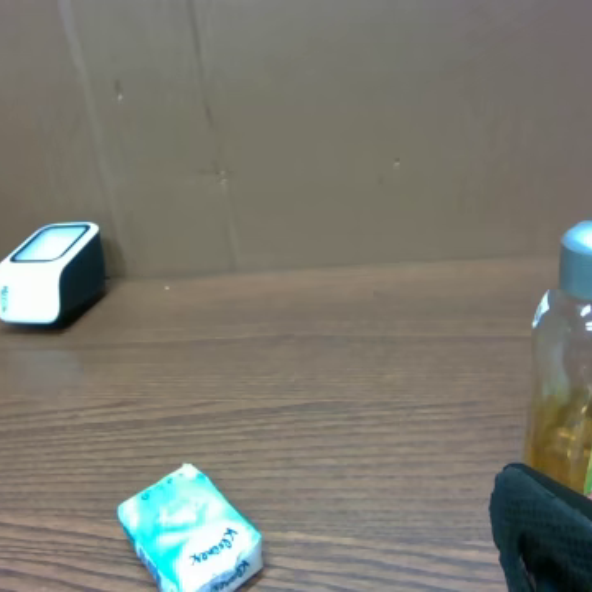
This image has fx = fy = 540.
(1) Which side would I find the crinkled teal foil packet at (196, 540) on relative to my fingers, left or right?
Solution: left
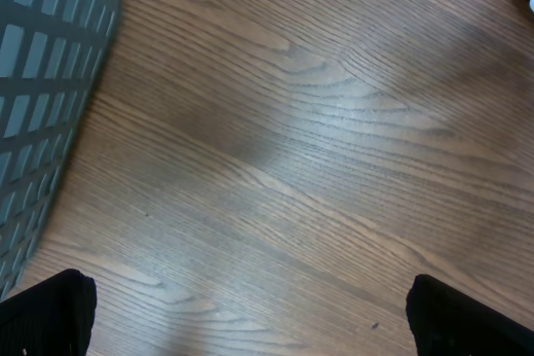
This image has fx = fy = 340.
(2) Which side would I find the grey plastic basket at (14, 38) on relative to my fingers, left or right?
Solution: left
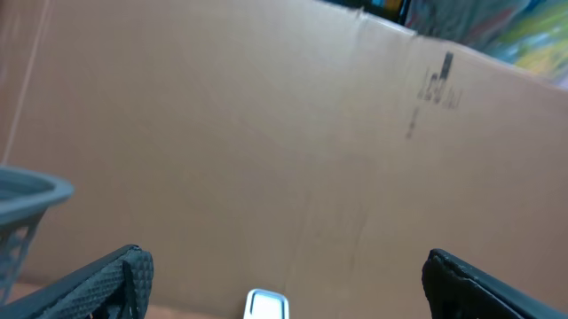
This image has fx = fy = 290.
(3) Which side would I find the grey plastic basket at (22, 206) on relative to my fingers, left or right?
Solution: left
